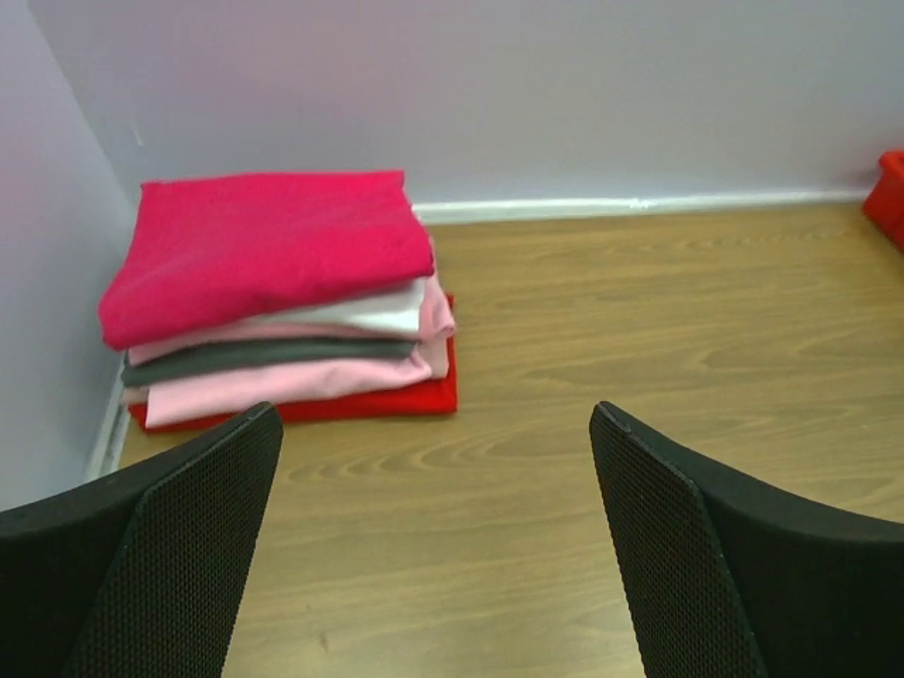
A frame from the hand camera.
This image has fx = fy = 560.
<question>Looking at this frame, should the TCP go left to align with the flat red tray located at (x=382, y=401)?</question>
<answer>yes</answer>
<question>What is the depth gap between the gripper fingertips and the flat red tray located at (x=382, y=401), along the approach direction only in cm?</question>
<answer>around 19.2cm</answer>
